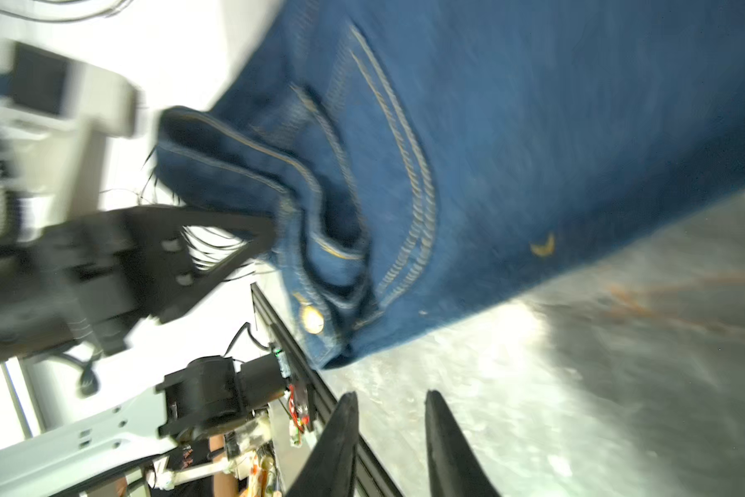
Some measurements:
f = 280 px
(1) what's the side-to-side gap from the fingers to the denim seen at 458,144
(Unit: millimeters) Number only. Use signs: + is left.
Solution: -24
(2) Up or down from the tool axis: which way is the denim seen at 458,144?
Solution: up
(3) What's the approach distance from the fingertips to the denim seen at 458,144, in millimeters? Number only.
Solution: 48
